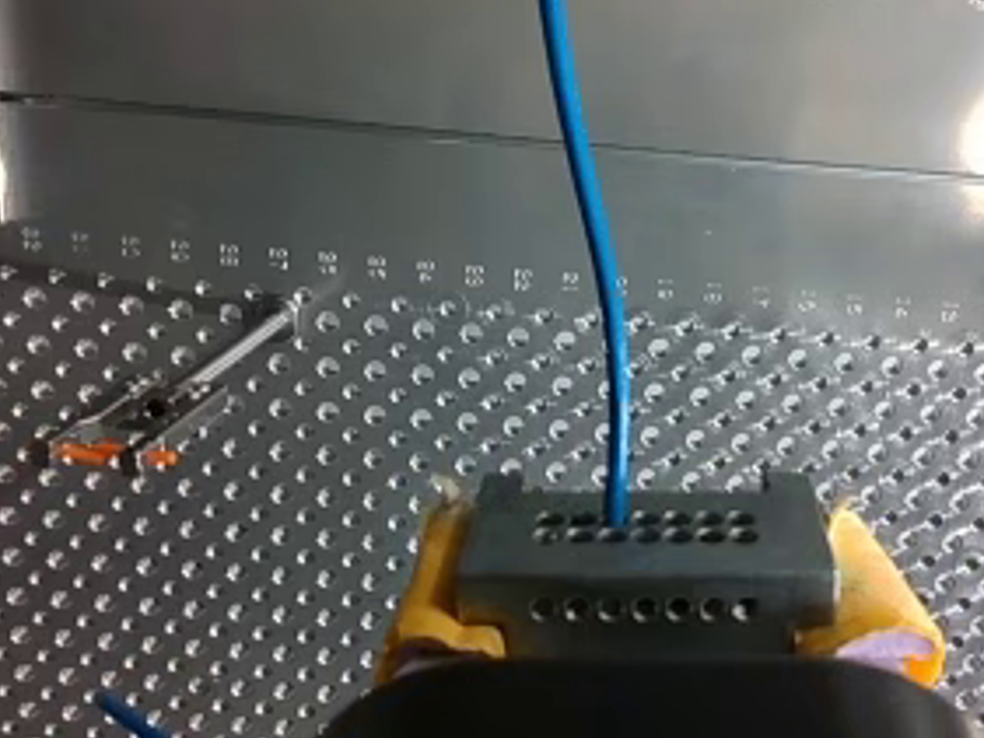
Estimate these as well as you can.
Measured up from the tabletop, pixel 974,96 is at 0.0 centimetres.
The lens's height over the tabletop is 43.2 centimetres.
